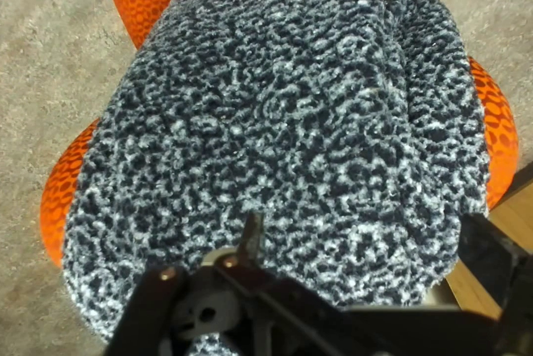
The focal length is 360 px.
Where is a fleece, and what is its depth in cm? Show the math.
Location: (293, 123)
Opposite edges: (78, 178), (483, 130)
Apparent span = sqrt((483 - 78)^2 + (178 - 130)^2) = 408 px
Physical span: about 29.4 cm
Depth = focal length * physical span / apparent span = 360 * 29.4 / 408 = 25.9 cm
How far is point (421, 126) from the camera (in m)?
0.265
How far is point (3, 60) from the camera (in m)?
1.172
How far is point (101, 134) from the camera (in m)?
0.266
